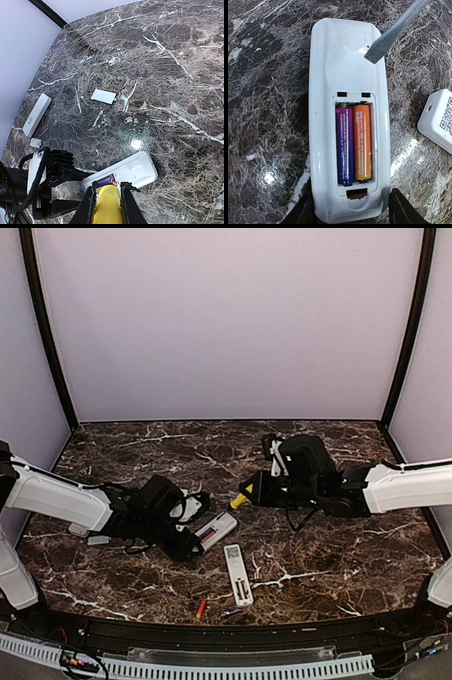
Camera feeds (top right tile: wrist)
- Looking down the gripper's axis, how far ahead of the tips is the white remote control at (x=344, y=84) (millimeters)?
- 24 millimeters.
